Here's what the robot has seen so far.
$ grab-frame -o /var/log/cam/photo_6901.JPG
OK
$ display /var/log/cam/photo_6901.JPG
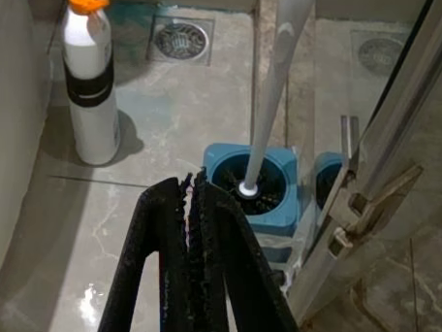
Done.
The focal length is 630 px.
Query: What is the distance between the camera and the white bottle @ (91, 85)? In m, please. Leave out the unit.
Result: 0.742
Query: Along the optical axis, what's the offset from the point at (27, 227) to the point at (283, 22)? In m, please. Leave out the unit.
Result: -0.304
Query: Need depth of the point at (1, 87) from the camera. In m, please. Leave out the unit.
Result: 0.713
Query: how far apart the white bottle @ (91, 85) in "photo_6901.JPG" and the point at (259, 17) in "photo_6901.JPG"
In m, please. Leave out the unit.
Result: 0.372
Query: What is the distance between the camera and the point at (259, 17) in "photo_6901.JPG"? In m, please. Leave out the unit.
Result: 1.021
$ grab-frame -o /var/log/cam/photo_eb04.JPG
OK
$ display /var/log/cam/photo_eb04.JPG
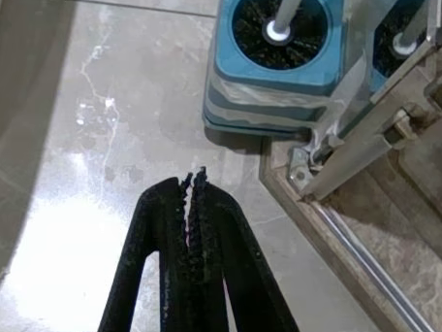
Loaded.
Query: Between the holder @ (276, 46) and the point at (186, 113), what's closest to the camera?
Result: holder @ (276, 46)
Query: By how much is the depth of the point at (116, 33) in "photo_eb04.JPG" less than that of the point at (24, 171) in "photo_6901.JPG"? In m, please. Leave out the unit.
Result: 0.116
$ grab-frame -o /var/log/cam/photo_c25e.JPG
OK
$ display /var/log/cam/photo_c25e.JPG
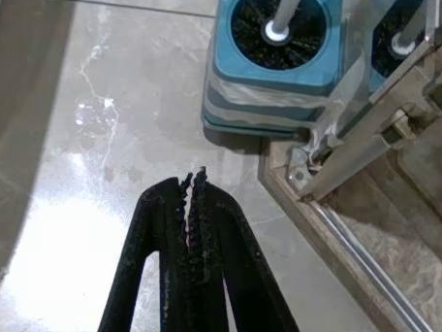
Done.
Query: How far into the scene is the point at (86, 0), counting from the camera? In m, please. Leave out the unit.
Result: 0.705
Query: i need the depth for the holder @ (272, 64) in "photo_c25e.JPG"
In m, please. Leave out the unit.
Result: 0.536
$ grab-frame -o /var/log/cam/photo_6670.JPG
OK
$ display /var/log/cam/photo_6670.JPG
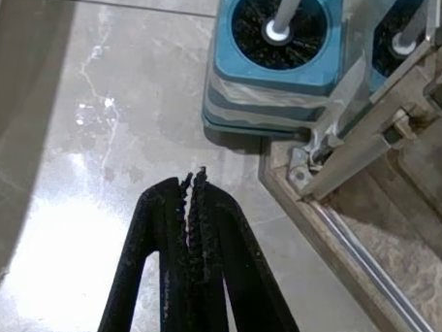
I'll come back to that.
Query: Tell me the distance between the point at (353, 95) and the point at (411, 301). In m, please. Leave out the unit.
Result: 0.230
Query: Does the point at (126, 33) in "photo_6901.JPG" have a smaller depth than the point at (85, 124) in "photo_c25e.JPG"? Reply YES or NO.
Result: NO.
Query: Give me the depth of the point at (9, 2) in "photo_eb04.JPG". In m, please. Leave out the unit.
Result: 0.691
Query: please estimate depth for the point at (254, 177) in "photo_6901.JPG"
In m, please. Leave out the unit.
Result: 0.657
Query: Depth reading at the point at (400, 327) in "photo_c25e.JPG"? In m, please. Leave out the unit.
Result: 0.619
